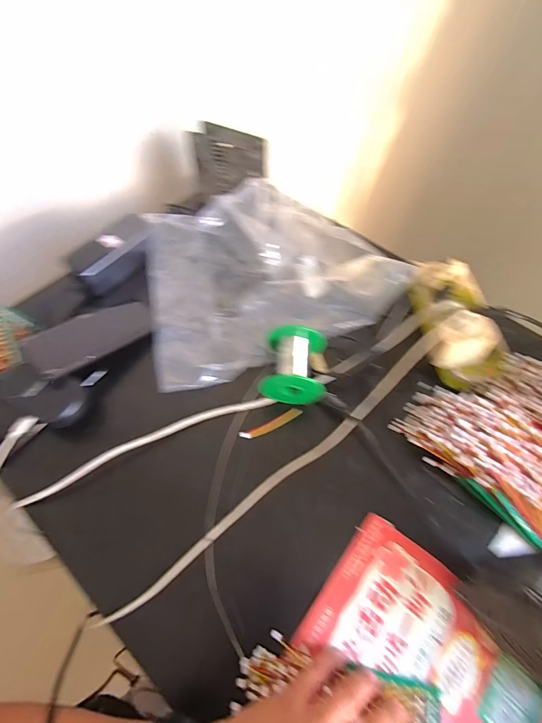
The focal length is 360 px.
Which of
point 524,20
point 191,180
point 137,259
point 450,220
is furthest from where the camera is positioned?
point 450,220

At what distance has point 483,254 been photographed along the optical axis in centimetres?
87.8

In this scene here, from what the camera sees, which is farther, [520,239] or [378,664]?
[520,239]

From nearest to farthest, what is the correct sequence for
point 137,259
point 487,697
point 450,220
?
point 487,697
point 137,259
point 450,220

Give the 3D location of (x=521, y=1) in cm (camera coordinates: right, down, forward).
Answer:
(47.2, -67.8, 68.1)

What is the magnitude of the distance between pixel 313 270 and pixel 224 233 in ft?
0.498

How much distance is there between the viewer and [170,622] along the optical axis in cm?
35.1

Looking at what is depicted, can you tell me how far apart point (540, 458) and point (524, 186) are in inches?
27.35

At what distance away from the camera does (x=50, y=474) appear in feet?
1.390

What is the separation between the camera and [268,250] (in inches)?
19.82

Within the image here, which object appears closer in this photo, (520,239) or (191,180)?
(191,180)

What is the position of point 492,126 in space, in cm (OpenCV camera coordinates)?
(49.0, -52.1, 79.9)

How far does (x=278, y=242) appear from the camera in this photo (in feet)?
1.751

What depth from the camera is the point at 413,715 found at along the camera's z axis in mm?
303

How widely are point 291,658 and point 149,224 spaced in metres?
0.550

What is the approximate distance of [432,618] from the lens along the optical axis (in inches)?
13.32

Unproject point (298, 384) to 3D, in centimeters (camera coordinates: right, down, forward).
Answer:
(3.2, 2.7, 42.0)

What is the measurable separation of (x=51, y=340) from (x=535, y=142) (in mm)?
986

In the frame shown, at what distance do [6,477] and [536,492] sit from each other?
557mm

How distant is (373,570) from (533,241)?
794 millimetres

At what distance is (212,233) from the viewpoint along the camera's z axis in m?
0.554

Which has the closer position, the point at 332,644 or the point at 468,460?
the point at 332,644

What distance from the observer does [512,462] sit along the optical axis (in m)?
0.367
